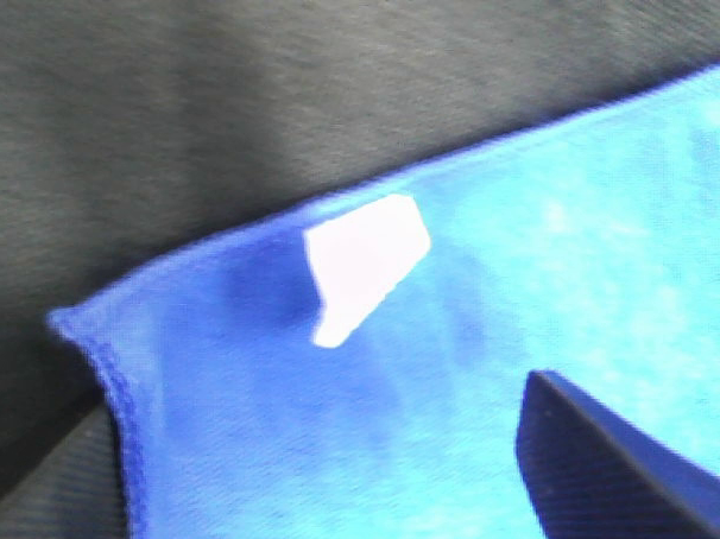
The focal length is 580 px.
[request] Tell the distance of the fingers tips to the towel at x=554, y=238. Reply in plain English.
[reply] Roughly 7.4 centimeters.
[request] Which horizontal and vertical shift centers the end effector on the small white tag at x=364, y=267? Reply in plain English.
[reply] About 0.7 centimeters to the right and 2.3 centimeters up.
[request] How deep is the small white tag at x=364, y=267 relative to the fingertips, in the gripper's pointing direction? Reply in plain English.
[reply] 2.4 centimeters from the fingertips.
